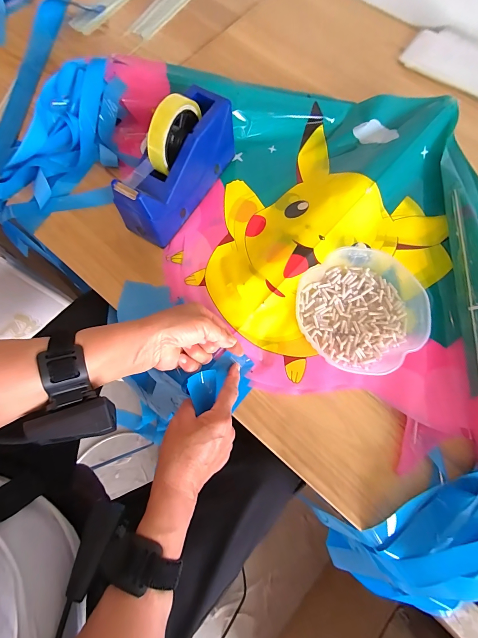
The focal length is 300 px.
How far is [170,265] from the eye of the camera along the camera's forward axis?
1.421 ft

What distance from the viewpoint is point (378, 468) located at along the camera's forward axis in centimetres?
35.4

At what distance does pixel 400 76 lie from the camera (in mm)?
553

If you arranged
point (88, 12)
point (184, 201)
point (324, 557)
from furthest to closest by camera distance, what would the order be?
point (324, 557), point (88, 12), point (184, 201)

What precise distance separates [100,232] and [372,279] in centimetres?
40.5

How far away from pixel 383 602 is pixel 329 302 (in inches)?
23.16

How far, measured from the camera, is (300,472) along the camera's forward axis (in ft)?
1.160

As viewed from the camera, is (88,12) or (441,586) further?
(88,12)

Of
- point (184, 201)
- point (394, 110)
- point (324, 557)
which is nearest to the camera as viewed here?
point (184, 201)

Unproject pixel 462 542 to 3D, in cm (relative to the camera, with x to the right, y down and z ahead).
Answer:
(22.7, 22.7, 30.1)

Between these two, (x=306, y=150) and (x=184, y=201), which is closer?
(x=184, y=201)

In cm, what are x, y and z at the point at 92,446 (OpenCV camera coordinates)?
(-41.2, 35.7, 83.3)

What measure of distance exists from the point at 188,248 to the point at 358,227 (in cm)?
24.8

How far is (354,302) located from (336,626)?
66.7 centimetres

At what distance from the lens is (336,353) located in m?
0.381

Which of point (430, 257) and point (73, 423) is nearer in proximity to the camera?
point (73, 423)

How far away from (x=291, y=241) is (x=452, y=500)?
357 mm

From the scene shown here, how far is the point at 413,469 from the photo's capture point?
35.0 centimetres

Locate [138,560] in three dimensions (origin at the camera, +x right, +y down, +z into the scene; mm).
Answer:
(-83, 200, 246)

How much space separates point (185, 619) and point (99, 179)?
585mm

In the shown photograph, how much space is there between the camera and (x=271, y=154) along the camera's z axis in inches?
19.35

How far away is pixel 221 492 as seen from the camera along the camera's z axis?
35.9 cm

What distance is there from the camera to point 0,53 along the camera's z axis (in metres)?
0.598
